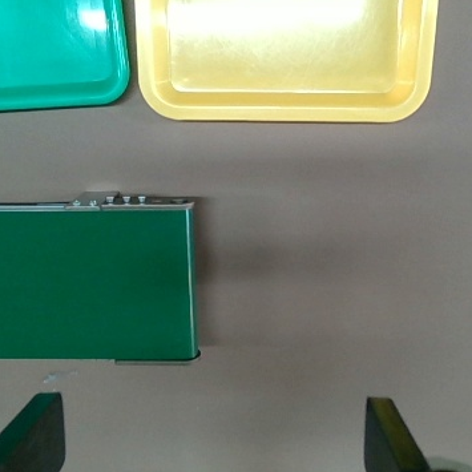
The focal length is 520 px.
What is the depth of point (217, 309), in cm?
55.8
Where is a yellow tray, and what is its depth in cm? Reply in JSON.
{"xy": [283, 11], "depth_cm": 47.5}
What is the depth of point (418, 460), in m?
0.12
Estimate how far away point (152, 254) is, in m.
0.47
